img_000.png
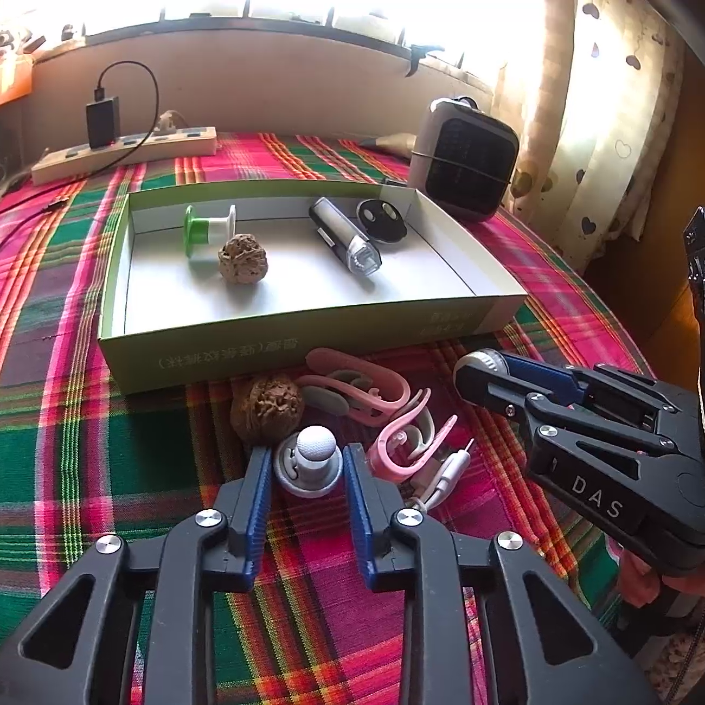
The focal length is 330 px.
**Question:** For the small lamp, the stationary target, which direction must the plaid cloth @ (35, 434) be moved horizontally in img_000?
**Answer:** right

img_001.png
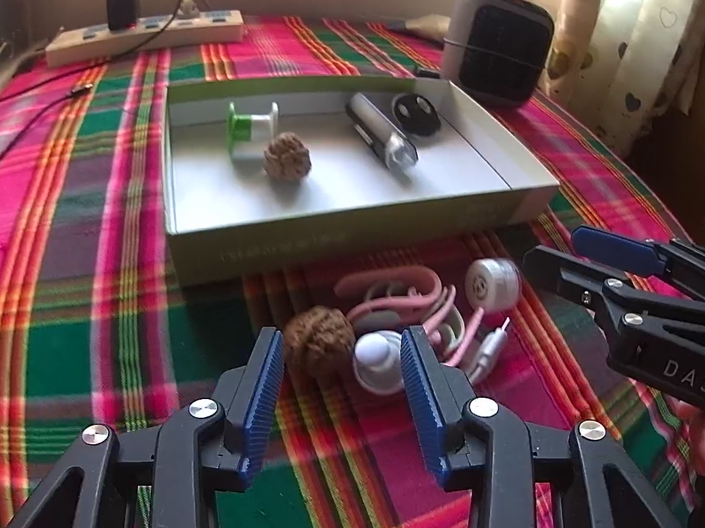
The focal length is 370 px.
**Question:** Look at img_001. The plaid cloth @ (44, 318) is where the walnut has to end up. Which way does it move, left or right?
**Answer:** left

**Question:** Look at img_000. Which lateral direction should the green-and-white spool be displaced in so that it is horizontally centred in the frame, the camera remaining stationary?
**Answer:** right

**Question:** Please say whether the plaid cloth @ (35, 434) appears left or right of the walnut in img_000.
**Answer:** left

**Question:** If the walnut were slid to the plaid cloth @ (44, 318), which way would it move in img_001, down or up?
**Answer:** down

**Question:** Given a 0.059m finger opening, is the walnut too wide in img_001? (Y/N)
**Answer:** N

